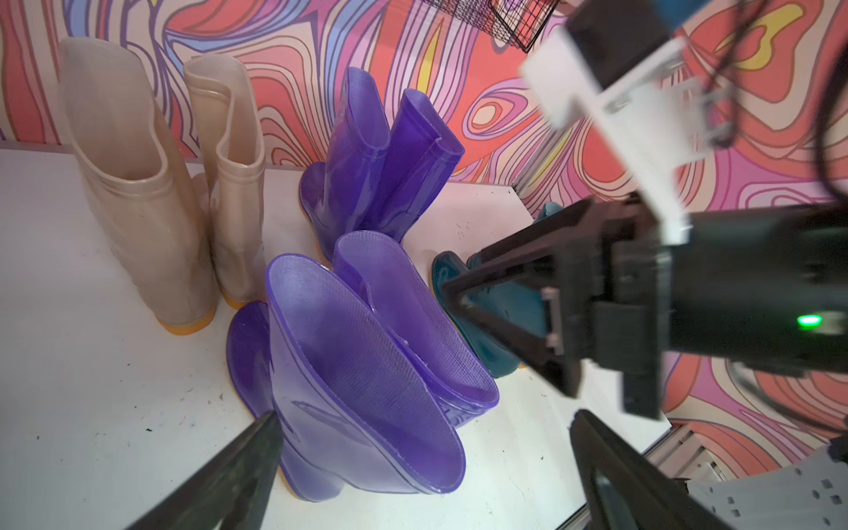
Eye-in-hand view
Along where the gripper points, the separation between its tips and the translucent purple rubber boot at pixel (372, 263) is 0.159 metres.
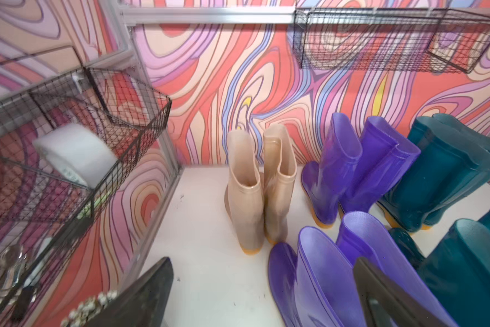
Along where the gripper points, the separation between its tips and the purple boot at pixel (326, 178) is 0.310 metres.
